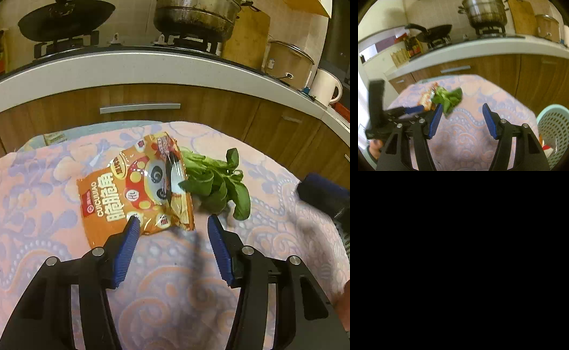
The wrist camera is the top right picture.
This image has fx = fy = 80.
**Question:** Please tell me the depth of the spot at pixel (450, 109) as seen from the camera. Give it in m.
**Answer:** 0.181 m

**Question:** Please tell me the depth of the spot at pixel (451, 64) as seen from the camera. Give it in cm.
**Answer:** 35.1 cm

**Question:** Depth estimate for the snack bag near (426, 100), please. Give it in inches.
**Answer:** 9.3 in

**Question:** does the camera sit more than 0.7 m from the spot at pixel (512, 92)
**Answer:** No

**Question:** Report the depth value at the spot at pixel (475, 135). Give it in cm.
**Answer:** 13.3 cm

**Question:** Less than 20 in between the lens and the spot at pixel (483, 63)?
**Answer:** Yes

